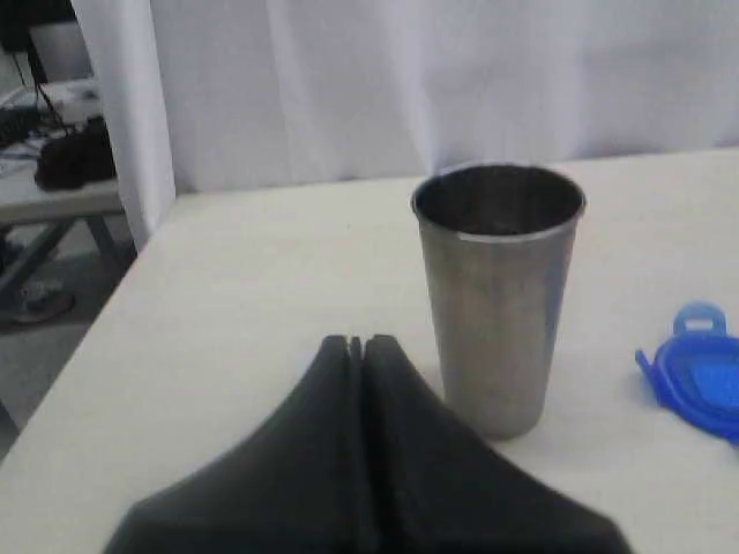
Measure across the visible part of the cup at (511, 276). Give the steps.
Physical size ≈ 15.3 cm
Edges: (492, 165), (536, 420)
Apparent size = sqrt((536 - 492)^2 + (420 - 165)^2) = 259 px
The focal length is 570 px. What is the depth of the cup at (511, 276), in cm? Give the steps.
Depth = focal length * physical size / apparent size = 570 * 15.3 / 259 = 33.7 cm
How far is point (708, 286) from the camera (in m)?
0.436
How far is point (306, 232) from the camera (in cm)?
57.8
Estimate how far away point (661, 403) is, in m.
0.345
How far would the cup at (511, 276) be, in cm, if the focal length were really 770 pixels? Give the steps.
Depth = focal length * physical size / apparent size = 770 * 15.3 / 259 = 45.5 cm
